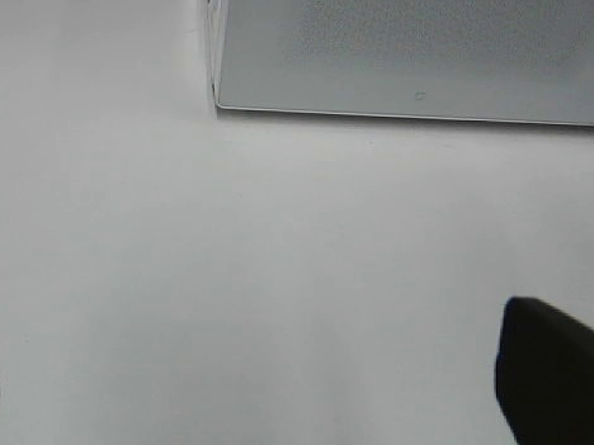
Operator question: how far should I jog the arm left/right and up/down to center on the microwave @ (430, 10)? Report lengths in cm.
=> 14.3 right and 2.6 up
Tell me how much farther the gripper must advance to line up with the microwave @ (430, 10). Report lengths in cm.
=> 39.1
